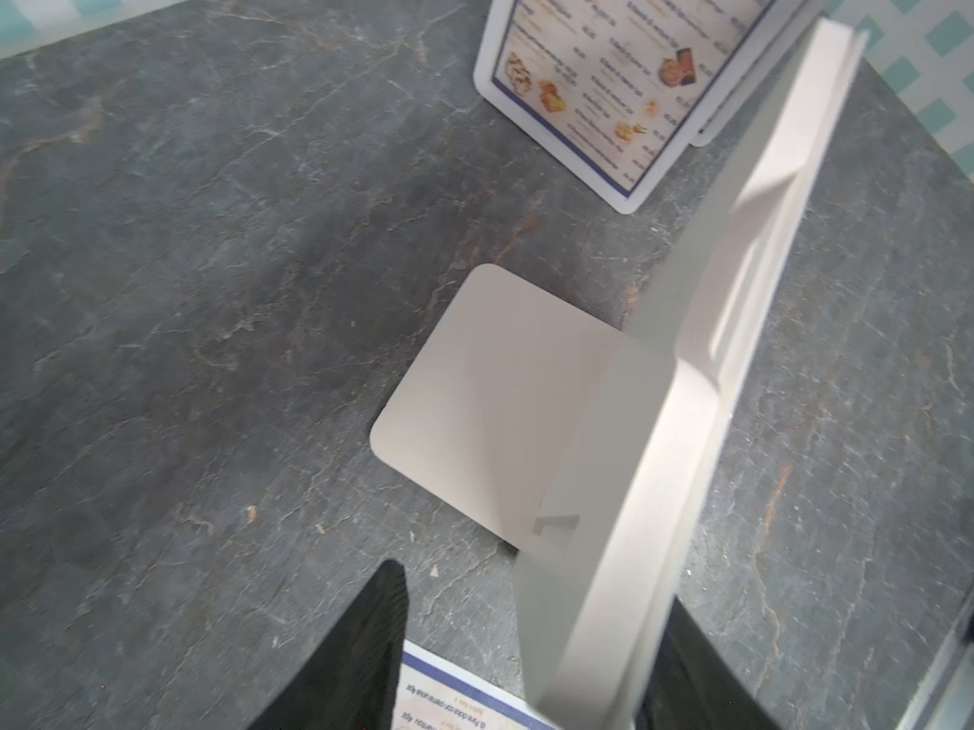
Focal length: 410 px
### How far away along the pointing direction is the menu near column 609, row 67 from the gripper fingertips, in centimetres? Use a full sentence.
The forward distance from the fingertips along the approach axis to the menu near column 609, row 67 is 27.1 centimeters.

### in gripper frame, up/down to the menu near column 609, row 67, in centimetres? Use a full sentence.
In the gripper frame, the vertical correction needed to align with the menu near column 609, row 67 is 12.6 centimeters up.

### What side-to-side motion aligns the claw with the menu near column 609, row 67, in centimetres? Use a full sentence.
To be in line with the menu near column 609, row 67, the fingertips should slide 7.0 centimeters to the right.

